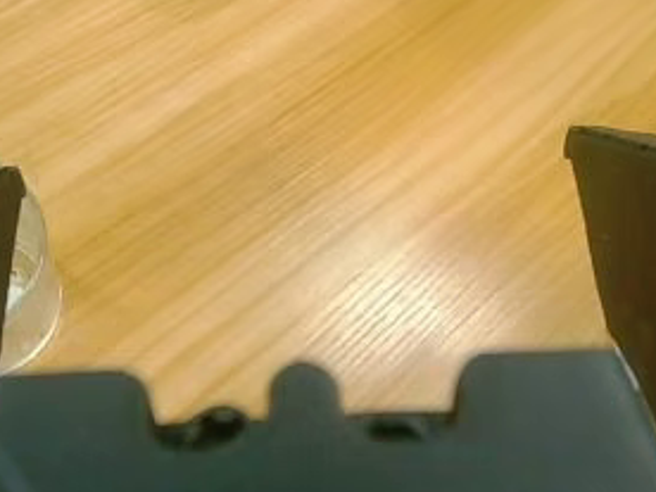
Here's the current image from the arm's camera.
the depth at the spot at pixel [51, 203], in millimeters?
roughly 317 millimeters
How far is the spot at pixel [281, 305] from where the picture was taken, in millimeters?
roughly 331 millimeters
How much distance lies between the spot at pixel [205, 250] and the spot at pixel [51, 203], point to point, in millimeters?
roughly 74 millimeters
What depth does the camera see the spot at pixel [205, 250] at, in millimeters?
roughly 329 millimeters
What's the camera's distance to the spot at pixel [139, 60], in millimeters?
roughly 349 millimeters
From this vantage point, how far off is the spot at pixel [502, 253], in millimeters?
roughly 369 millimeters
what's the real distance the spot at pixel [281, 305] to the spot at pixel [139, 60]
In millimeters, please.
roughly 144 millimeters
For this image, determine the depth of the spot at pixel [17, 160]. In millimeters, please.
roughly 319 millimeters
